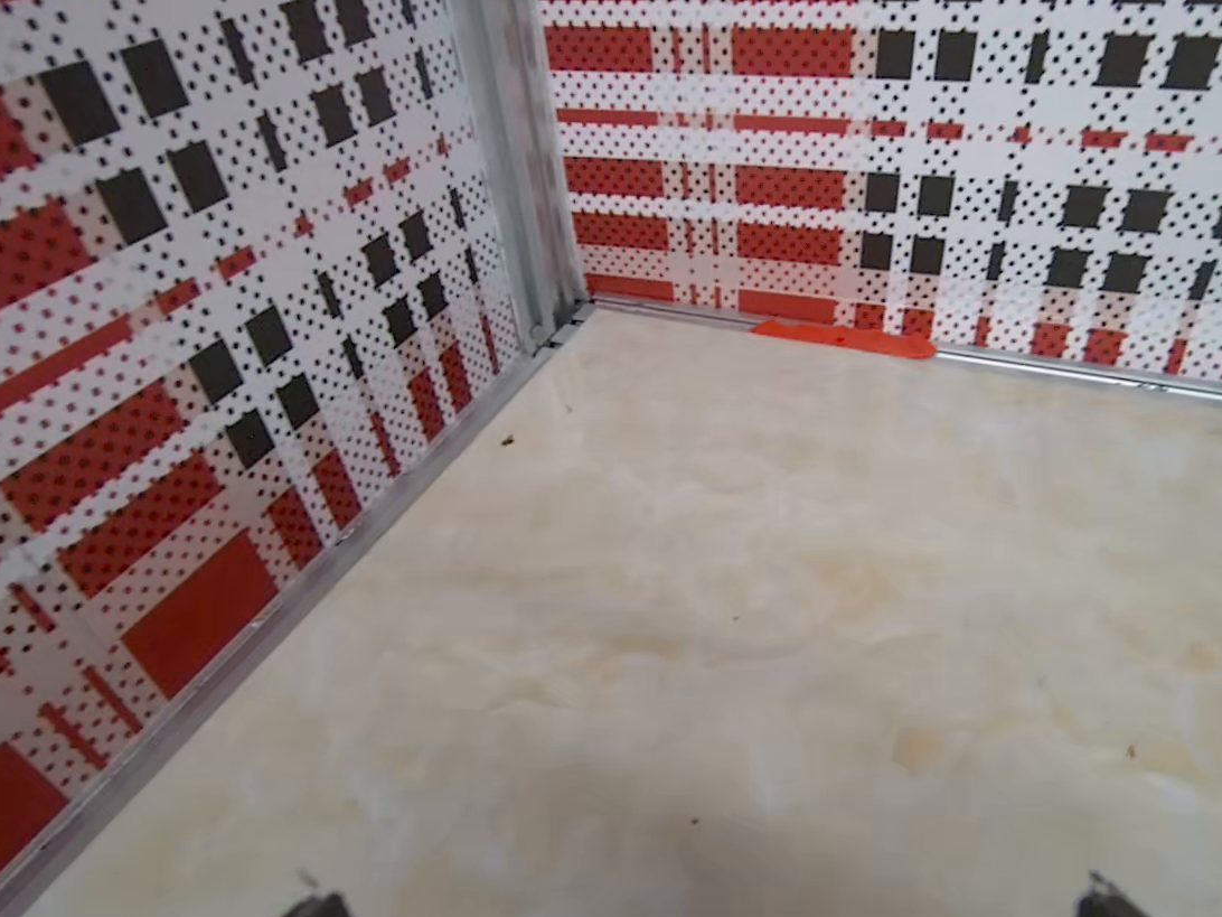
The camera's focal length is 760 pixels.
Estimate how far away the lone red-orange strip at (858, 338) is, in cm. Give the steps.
Real size ≈ 11.3 cm
Edge pixels: (761, 323), (936, 351)
Apparent size = √((936 − 761)² + (351 − 323)²) = 177 px
Depth = focal length × real size / apparent size = 760 × 11.3 / 177 = 48.5 cm
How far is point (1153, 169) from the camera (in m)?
0.40
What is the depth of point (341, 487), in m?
0.41
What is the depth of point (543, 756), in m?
0.26
